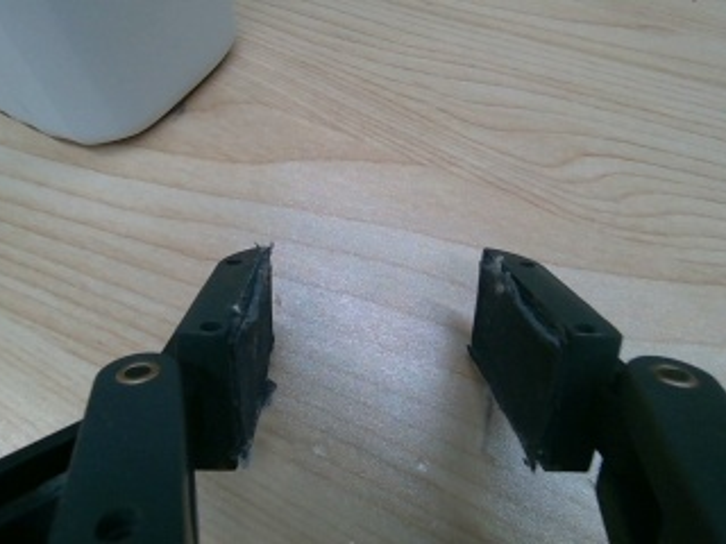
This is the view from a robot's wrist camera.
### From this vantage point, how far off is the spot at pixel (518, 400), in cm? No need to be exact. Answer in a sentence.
Looking through the camera, the spot at pixel (518, 400) is about 8 centimetres away.

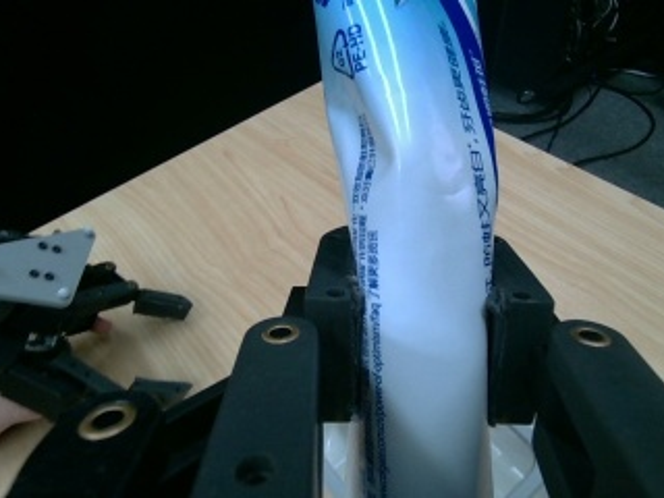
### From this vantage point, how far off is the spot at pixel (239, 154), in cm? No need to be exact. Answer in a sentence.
Looking through the camera, the spot at pixel (239, 154) is about 51 centimetres away.

